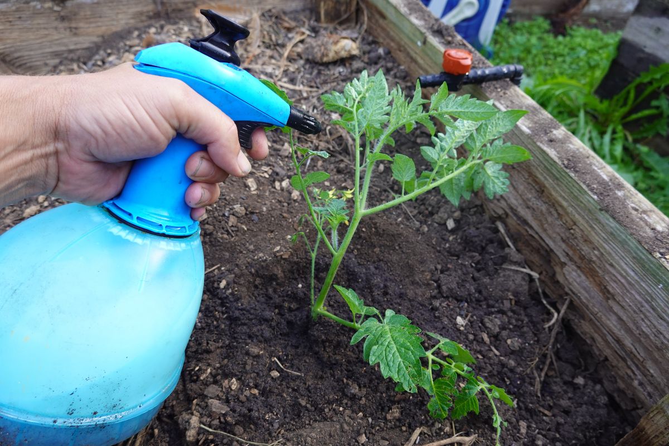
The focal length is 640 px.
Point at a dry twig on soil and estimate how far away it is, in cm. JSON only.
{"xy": [551, 345], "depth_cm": 68.6}
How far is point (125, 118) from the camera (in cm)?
51.8
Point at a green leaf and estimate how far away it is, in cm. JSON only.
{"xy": [392, 348], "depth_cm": 52.5}
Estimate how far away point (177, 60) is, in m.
0.513
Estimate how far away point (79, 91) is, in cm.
52.5
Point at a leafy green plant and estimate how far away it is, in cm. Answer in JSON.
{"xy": [347, 218], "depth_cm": 58.5}
